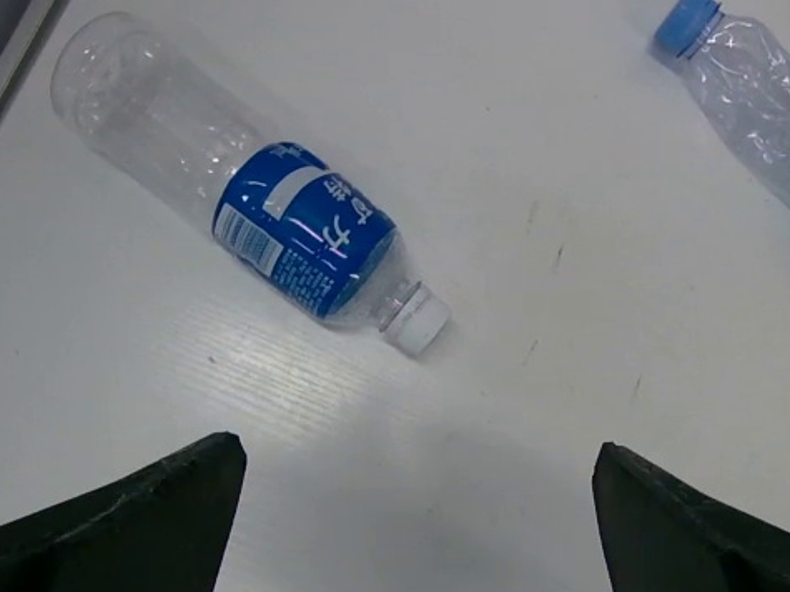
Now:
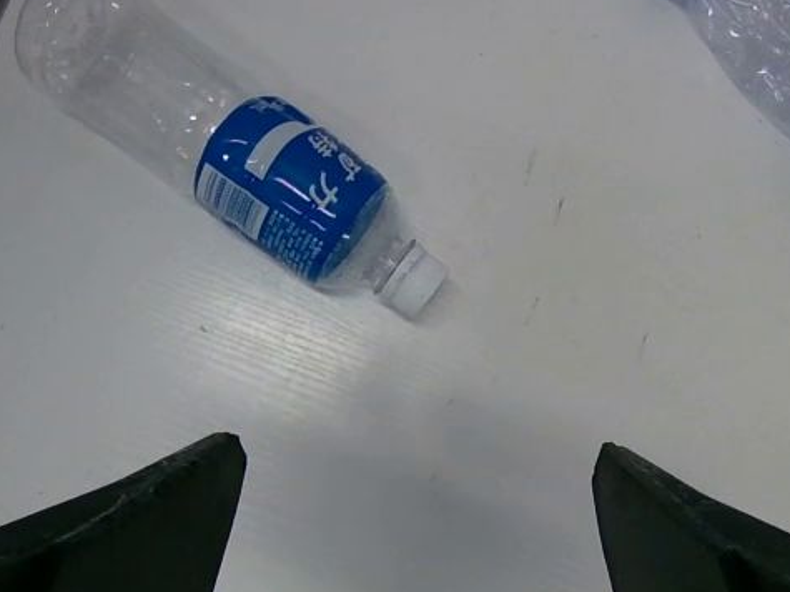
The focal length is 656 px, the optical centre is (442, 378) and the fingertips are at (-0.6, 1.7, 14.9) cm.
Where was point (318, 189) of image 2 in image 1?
[331, 231]
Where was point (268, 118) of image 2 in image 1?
[286, 163]
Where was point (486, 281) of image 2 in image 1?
[487, 323]
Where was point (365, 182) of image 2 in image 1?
[375, 225]
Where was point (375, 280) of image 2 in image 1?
[381, 318]
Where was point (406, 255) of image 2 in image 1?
[412, 296]
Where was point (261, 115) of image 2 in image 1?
[280, 160]
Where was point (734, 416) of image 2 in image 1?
[724, 460]
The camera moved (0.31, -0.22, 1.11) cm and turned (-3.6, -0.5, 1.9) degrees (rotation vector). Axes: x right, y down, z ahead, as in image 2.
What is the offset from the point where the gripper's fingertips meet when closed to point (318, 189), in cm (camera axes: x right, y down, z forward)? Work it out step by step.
Same point in image 1: (331, 231)
Lens distortion: small
Corrected for the turn = (331, 231) rotated by (3.6, 0.5, -1.9) degrees = (330, 191)
Parallax in x = 330 - 318 = 12 px
Pixels from centre = 330 - 442 = -112 px
Depth = (focal length × move right - pixels from centre × move ahead) / parallax = (656 × 0.31 - (-112) × 1.11) / 12 = (203.36 - (-124.32)) / 12 = 327.68 / 12 = 27.3 cm
Right of the camera = (x - centre x) × depth / focal length = (318 - 442) × 27.3 / 656 = -5.2 cm
Down from the camera = (y - centre y) × depth / focal length = (189 - 378) × 27.3 / 656 = -7.9 cm
Offset = (right, down, depth) - fingertips = (-5.2, -7.9, 27.3) - (-0.6, 1.7, 14.9) = (-4.6, -9.6, 12.4) cm
Between the fingers? no
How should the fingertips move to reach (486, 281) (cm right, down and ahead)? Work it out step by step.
Same point in image 1: (487, 323)
Lens distortion: small
Corrected for the turn = (487, 323) rotated by (3.6, 0.5, -1.9) degrees = (491, 280)
Parallax in x = 491 - 486 = 5 px, too small to triangulate
Depth ≈ 34.4 cm
Right of the camera = (x - centre x) × depth / focal length = (486 - 442) × 34.4 / 656 = 2.3 cm
Down from the camera = (y - centre y) × depth / focal length = (281 - 378) × 34.4 / 656 = -5.1 cm
Offset = (right, down, depth) - fingertips = (2.3, -5.1, 34.4) - (-0.6, 1.7, 14.9) = (2.9, -6.8, 19.5) cm
Between the fingers? no
